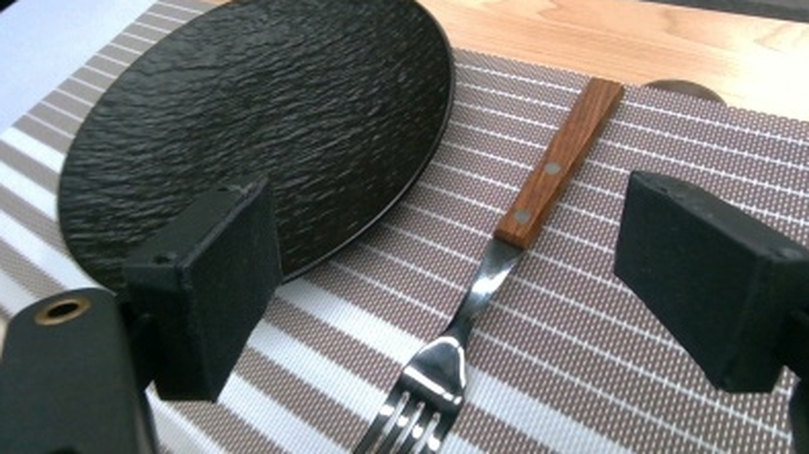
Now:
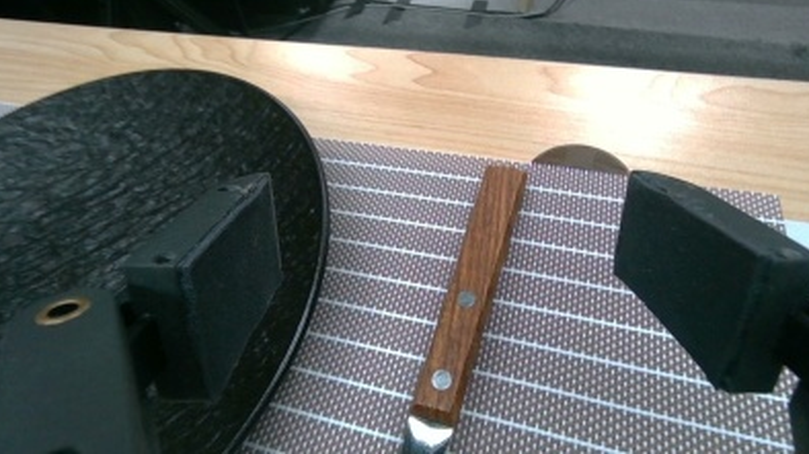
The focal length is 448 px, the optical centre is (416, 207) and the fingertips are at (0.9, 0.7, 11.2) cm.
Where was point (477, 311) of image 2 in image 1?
[559, 177]
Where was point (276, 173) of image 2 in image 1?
[414, 63]
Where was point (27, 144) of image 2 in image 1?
[234, 28]
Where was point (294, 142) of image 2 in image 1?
[433, 40]
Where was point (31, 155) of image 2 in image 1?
[236, 36]
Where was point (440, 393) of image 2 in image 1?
[519, 224]
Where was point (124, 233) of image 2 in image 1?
[294, 97]
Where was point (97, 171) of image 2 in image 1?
[279, 52]
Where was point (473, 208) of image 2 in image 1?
[571, 110]
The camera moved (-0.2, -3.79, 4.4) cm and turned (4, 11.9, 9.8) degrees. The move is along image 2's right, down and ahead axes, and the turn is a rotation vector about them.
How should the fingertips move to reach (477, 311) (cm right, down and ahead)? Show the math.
Same point in image 1: (559, 177)
Lens distortion: small
With the camera's turn undone = (559, 177) rotated by (-4, -11.9, -9.8) degrees = (457, 194)
Parallax in y = 194 - 311 = -117 px
Pixels from centre = 194 - 207 = -13 px
Depth = (focal length * move down - pixels from centre * move ahead) / parallax = (448 * (-3.79) - (-13) * 4.4) / (-117) = (-1697.92 - (-57.2)) / (-117) = -1640.72 / (-117) = 14.0 cm
Right of the camera = (x - centre x) * depth / focal length = (477 - 416) * 14.0 / 448 = 1.9 cm
Down from the camera = (y - centre y) * depth / focal length = (311 - 207) * 14.0 / 448 = 3.2 cm
Offset = (right, down, depth) - fingertips = (1.9, 3.2, 14.0) - (0.9, 0.7, 11.2) = (1.0, 2.5, 2.8) cm
Between the fingers? no
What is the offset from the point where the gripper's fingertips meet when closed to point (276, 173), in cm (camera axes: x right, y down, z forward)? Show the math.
Same point in image 1: (414, 63)
Lens distortion: small
With the camera's turn undone = (414, 63) rotated by (-4, -11.9, -9.8) degrees = (299, 104)
Parallax in y = 104 - 173 = -69 px
Pixels from centre = 104 - 207 = -103 px
Depth = (focal length * move down - pixels from centre * move ahead) / parallax = (448 * (-3.79) - (-103) * 4.4) / (-69) = (-1697.92 - (-453.2)) / (-69) = -1244.72 / (-69) = 18.0 cm
Right of the camera = (x - centre x) * depth / focal length = (276 - 416) * 18.0 / 448 = -5.6 cm
Down from the camera = (y - centre y) * depth / focal length = (173 - 207) * 18.0 / 448 = -1.4 cm
Offset = (right, down, depth) - fingertips = (-5.6, -1.4, 18.0) - (0.9, 0.7, 11.2) = (-6.5, -2.1, 6.8) cm
Between the fingers? no
